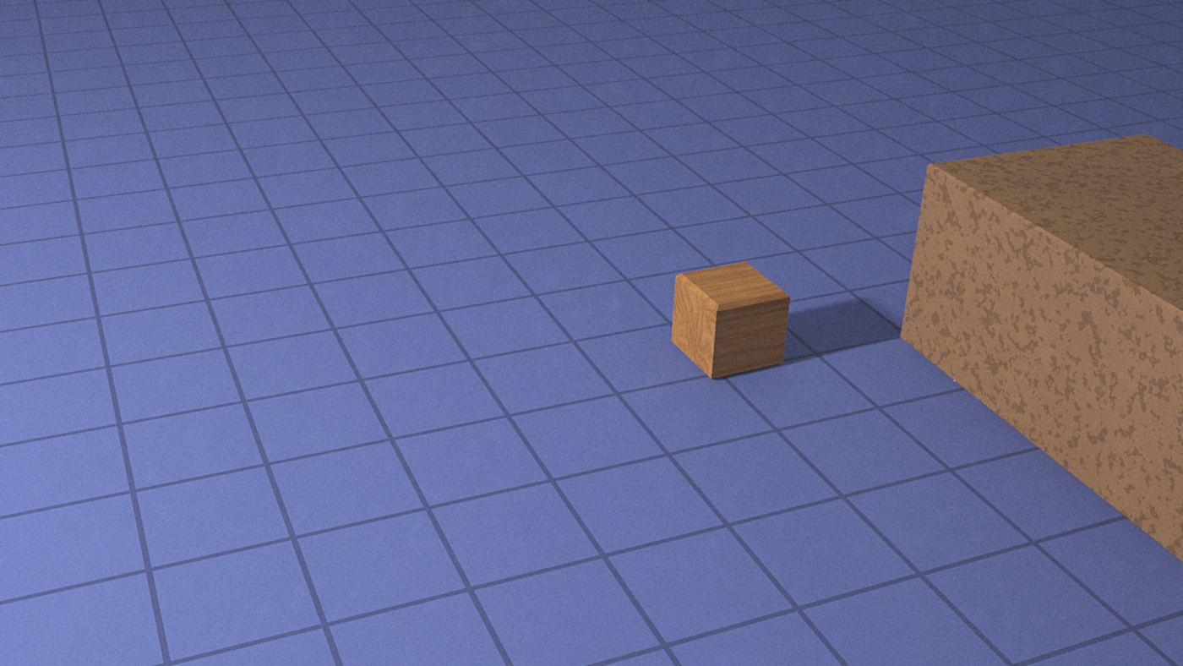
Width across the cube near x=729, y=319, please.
0.041 m
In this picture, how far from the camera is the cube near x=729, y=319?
0.418 m
